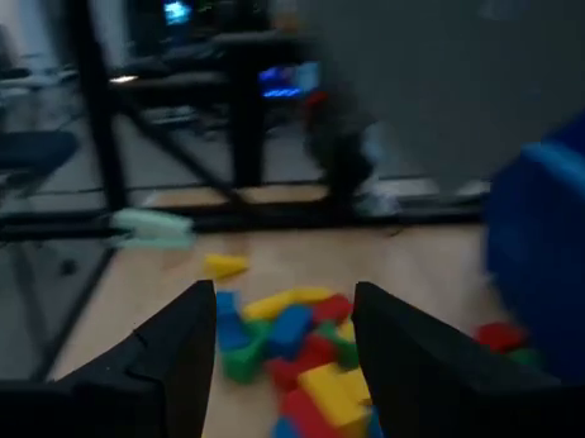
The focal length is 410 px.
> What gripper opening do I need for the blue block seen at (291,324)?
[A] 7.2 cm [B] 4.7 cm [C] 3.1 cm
C
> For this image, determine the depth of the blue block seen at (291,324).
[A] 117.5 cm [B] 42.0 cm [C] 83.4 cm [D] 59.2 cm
B
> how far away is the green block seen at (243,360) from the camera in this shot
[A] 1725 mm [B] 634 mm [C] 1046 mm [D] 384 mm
D
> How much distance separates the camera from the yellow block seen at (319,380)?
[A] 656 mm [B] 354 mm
B
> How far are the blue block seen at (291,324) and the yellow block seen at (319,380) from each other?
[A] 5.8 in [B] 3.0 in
B
